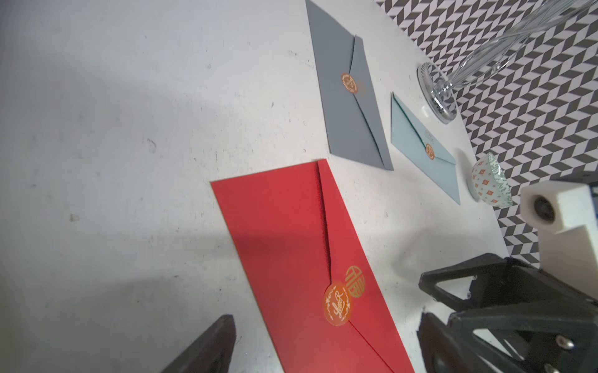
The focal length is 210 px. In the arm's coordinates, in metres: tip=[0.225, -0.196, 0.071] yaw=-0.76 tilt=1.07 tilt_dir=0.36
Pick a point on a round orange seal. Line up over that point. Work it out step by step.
Round orange seal: pixel (337, 298)
Going straight down, the gripper lands at: (262, 314)
Gap right in the picture ≈ 0.066 m
Gap up in the picture ≈ 0.010 m
Picture right, in the arm's axes = (cos(yaw), sin(yaw)) = (cos(-0.76), sin(-0.76)) = (0.725, -0.689)
Picture up, in the arm's axes = (-sin(yaw), cos(yaw)) = (0.689, 0.725)
Move = gap right * picture right + gap up * picture up = 0.066 * (0.725, -0.689) + 0.010 * (0.689, 0.725) = (0.055, -0.038) m
New position = tip + move = (0.225, -0.196) + (0.055, -0.038) = (0.280, -0.234) m
Length of the move = sqrt(0.055^2 + (-0.038)^2) = 0.067 m
Lined up to begin with (within 0.02 m)? 0.067 >= 0.02, so no
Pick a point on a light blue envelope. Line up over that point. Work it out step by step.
Light blue envelope: pixel (412, 139)
Going straight down, the gripper lands at: (262, 314)
Gap right in the picture ≈ 0.245 m
Gap up in the picture ≈ 0.253 m
Picture right, in the arm's axes = (cos(yaw), sin(yaw)) = (cos(-0.76), sin(-0.76)) = (0.725, -0.689)
Picture up, in the arm's axes = (-sin(yaw), cos(yaw)) = (0.689, 0.725)
Move = gap right * picture right + gap up * picture up = 0.245 * (0.725, -0.689) + 0.253 * (0.689, 0.725) = (0.352, 0.015) m
New position = tip + move = (0.225, -0.196) + (0.352, 0.015) = (0.577, -0.181) m
Length of the move = sqrt(0.352^2 + 0.015^2) = 0.352 m
Lined up to begin with (within 0.02 m)? 0.352 >= 0.02, so no
